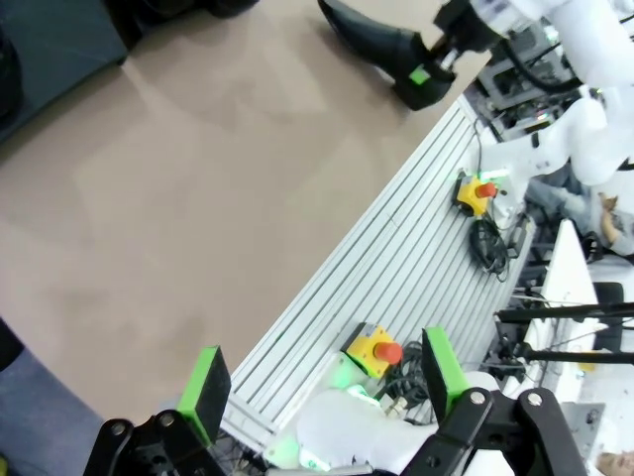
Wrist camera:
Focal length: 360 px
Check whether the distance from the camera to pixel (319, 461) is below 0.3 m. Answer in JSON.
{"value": false}

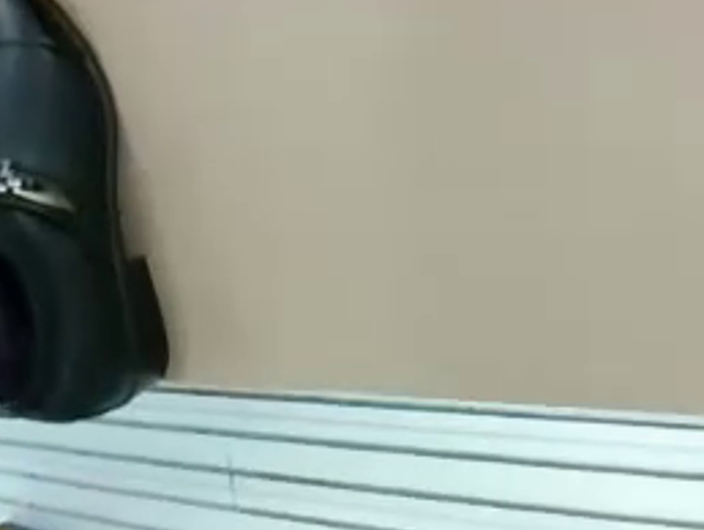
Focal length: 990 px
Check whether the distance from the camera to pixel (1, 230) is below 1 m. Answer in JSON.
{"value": true}

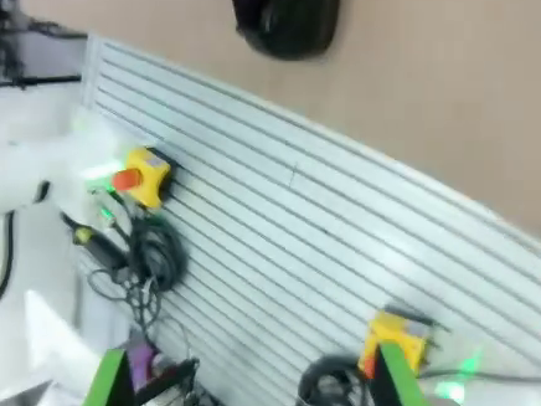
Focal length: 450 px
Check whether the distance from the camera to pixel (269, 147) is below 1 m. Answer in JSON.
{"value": true}

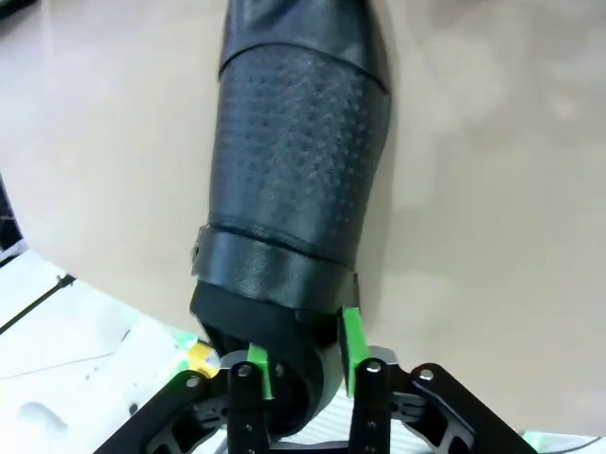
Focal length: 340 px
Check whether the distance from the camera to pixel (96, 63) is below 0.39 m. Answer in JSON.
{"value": true}

